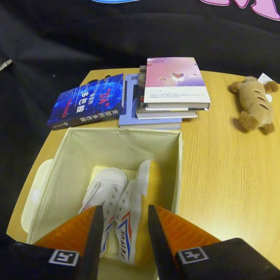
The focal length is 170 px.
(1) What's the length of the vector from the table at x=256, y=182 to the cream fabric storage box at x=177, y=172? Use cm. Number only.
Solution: 26.5
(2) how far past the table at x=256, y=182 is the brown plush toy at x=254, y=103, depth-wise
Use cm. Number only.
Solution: 6.0
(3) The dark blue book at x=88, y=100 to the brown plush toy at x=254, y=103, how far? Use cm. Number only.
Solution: 48.4
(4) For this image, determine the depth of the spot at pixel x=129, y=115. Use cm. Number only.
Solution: 45.5
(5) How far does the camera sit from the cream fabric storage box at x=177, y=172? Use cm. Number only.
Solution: 21.6
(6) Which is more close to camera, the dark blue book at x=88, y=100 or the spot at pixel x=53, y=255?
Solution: spot at pixel x=53, y=255
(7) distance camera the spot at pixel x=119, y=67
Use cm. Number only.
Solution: 72.5
